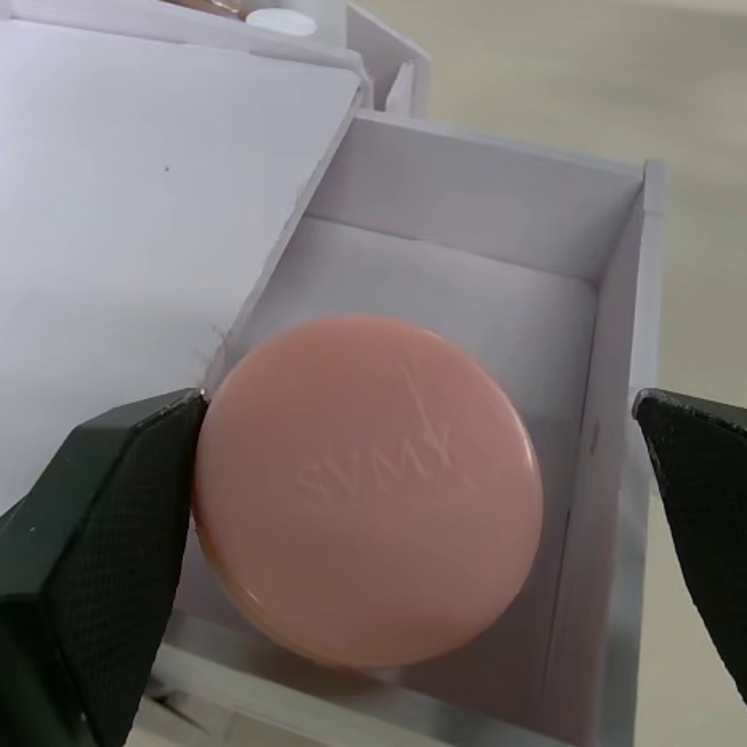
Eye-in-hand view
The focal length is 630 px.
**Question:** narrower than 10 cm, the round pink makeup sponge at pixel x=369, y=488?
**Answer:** yes

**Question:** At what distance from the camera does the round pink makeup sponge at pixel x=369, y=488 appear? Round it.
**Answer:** The round pink makeup sponge at pixel x=369, y=488 sits about 3 in away.

